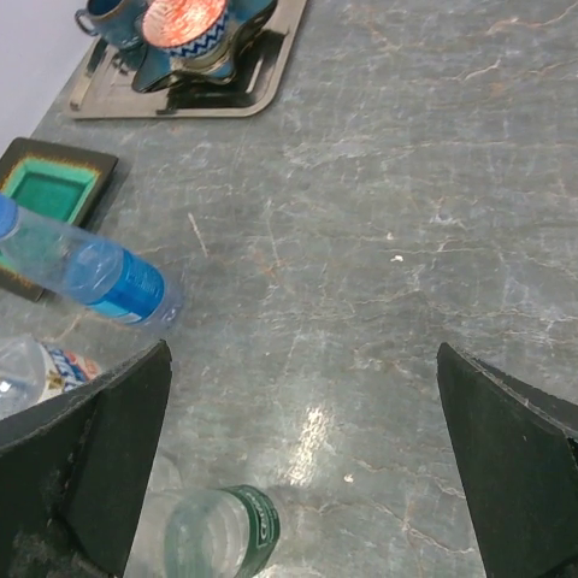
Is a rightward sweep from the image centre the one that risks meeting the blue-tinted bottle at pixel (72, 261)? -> no
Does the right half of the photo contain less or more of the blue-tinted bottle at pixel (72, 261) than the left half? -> less
